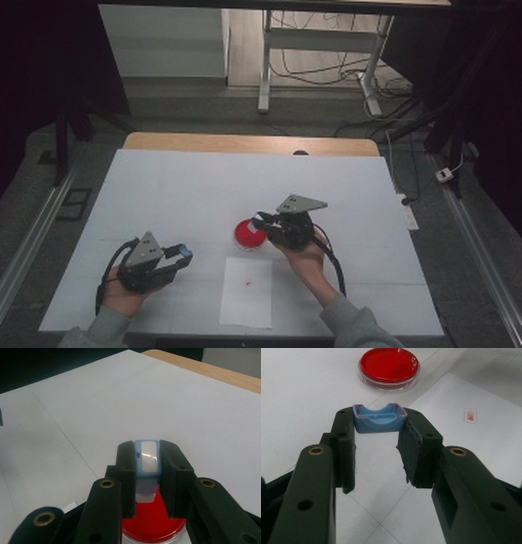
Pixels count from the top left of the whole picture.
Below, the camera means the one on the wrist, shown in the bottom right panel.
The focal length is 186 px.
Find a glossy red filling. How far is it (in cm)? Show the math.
Position in the image: (388, 367)
Edge pixels: (360, 364), (418, 364)
Span in the image = 418 - 360 = 58 px
True span ≈ 7.4 cm
Depth = focal length * true span / span in the image = 186 * 7.4 / 58 = 23.7 cm
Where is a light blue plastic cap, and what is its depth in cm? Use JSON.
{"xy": [378, 420], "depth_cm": 8.2}
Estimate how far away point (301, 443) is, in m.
0.189
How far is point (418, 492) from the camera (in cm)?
15.9
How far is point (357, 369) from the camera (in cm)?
25.8
